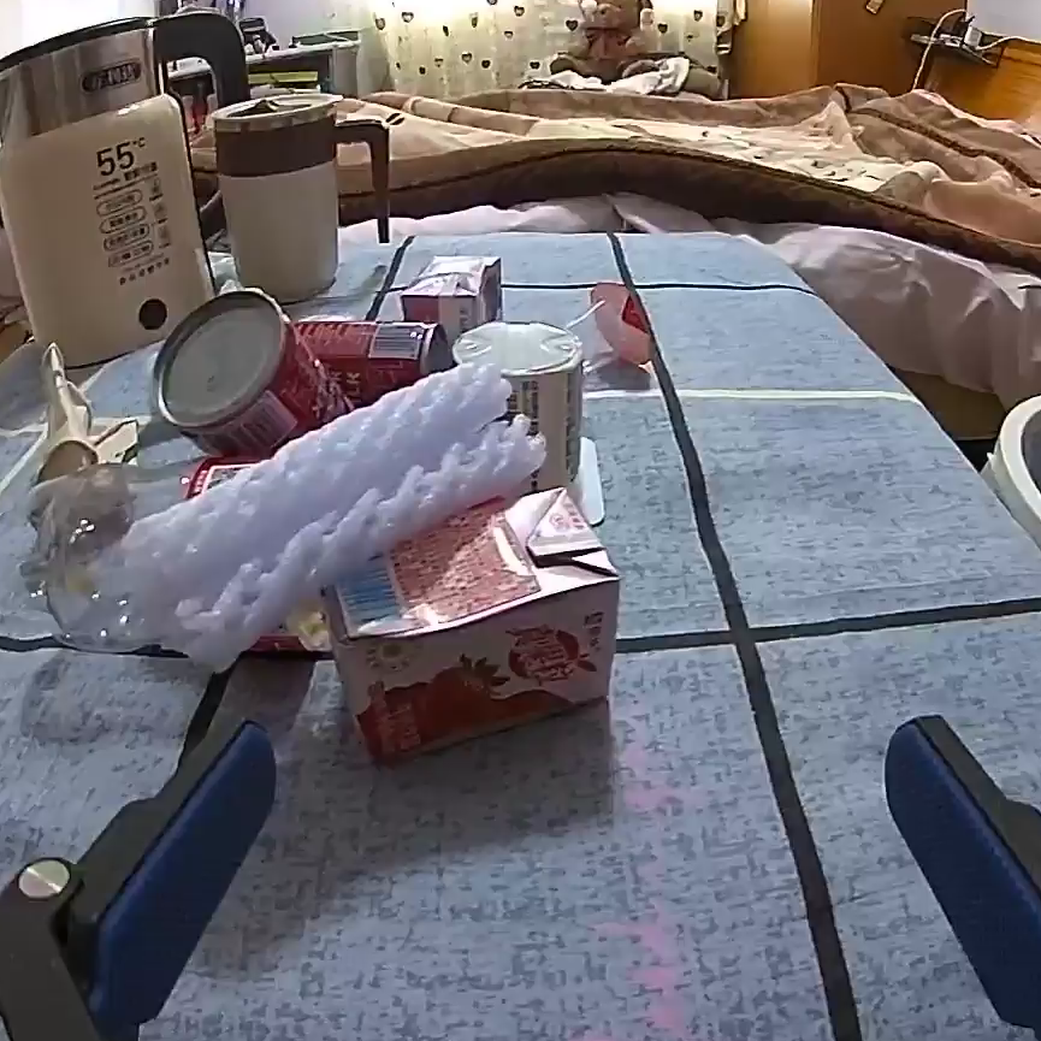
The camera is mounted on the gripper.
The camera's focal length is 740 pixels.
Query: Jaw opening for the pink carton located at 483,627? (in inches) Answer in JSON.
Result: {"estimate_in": 2.7}
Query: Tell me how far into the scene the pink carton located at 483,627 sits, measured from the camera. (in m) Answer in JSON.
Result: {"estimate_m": 0.170}
